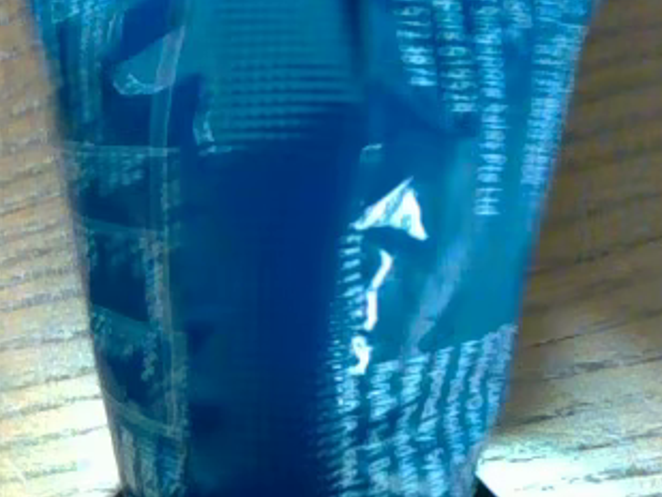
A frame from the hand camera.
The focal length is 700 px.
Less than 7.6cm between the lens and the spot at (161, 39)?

yes

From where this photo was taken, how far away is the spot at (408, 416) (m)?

It's roughly 0.062m from the lens.

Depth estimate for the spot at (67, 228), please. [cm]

About 9.6cm from the camera.

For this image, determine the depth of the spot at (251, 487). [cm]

The depth is 6.1cm.

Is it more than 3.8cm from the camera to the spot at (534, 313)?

yes

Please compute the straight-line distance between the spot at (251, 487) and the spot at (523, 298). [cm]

They're about 4.7cm apart.

